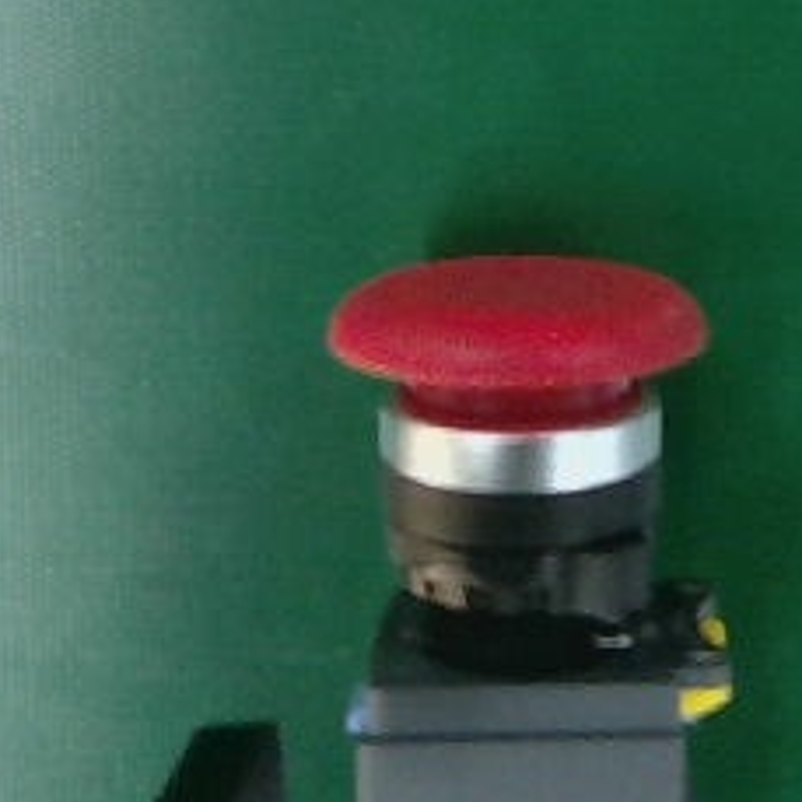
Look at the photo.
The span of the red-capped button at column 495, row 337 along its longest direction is 1.6 inches.
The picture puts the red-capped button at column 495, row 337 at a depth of 6.6 inches.
